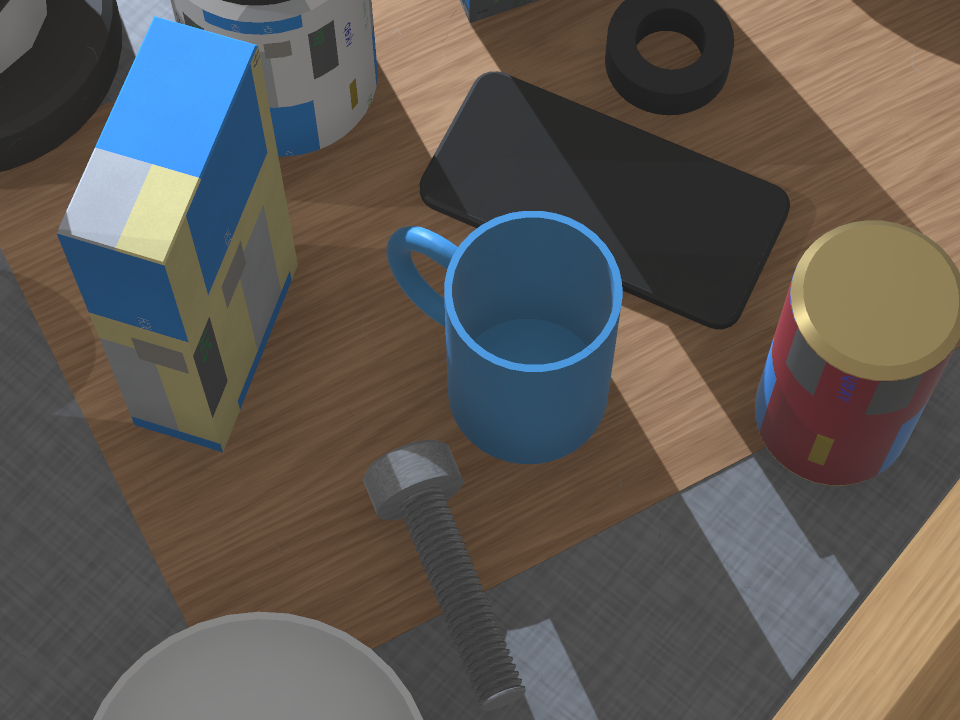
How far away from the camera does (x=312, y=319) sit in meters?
0.921

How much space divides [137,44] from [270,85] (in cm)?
11.6

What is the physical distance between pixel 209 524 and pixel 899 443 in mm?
286

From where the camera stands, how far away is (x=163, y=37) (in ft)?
2.507

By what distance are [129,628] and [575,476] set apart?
195mm

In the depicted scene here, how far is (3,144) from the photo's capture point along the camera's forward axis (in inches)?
36.43

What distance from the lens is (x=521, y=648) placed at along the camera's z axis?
0.863 m

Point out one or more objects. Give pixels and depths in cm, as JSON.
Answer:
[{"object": "phone", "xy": [616, 186], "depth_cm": 93.7}]

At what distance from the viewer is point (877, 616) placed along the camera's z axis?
1753mm

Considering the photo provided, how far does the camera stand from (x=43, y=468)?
0.894 meters

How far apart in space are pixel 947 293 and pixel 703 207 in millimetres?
166

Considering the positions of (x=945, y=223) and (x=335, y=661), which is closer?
(x=335, y=661)

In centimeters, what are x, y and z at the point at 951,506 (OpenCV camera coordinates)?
(39.8, 12.4, 179.1)

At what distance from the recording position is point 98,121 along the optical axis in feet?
3.148

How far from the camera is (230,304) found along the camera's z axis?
0.834 metres

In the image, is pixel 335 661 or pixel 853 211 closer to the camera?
pixel 335 661

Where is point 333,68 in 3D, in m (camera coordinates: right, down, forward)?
(-0.062, -0.123, 0.895)
